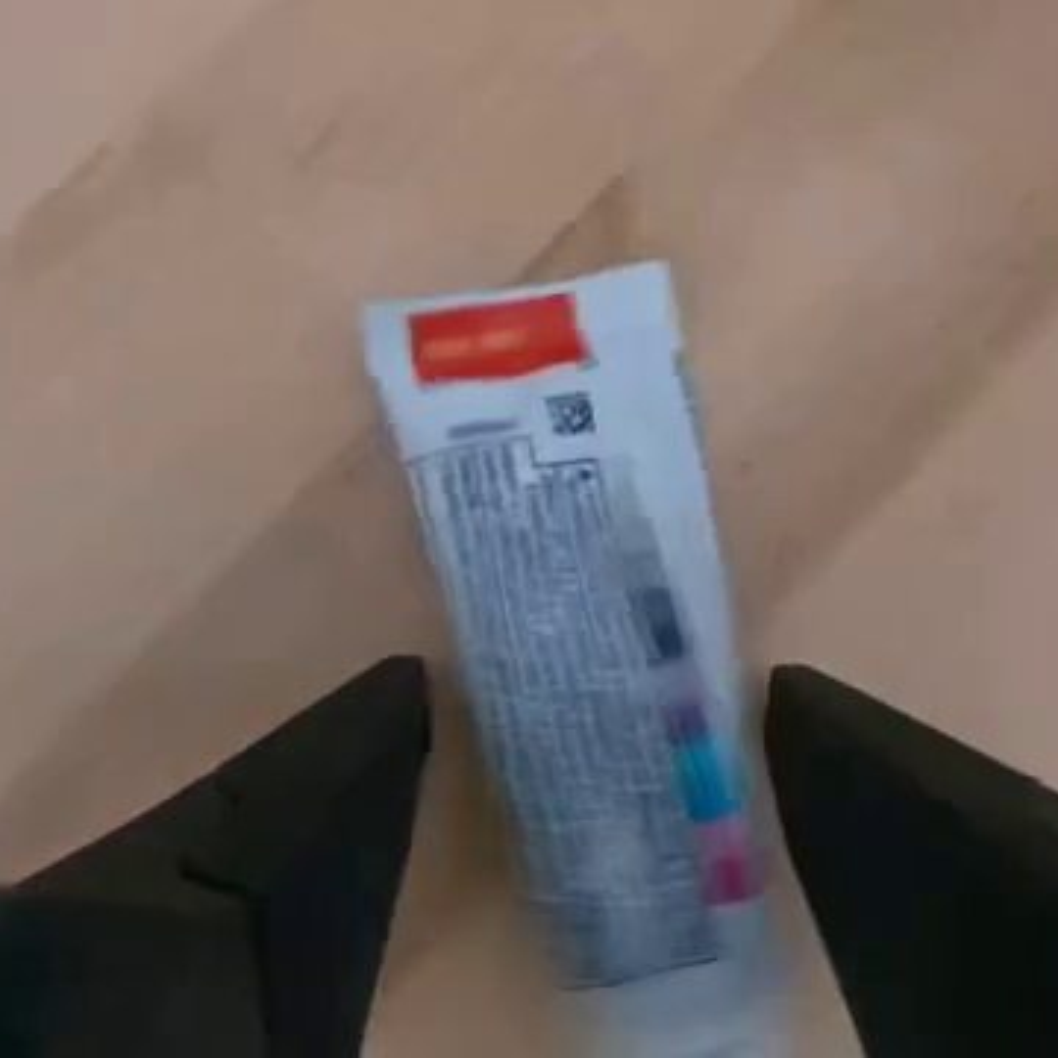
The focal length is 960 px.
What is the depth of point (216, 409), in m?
0.107
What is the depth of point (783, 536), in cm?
11.0
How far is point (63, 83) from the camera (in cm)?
10.8
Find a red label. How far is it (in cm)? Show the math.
Pixel: (498, 339)
Opposite edges: (416, 353), (578, 329)
Apparent span = sqrt((578 - 416)^2 + (353 - 329)^2) = 164 px
Actual span: about 1.8 cm
Distance = focal length * actual span / apparent span = 960 * 1.8 / 164 = 10.5 cm
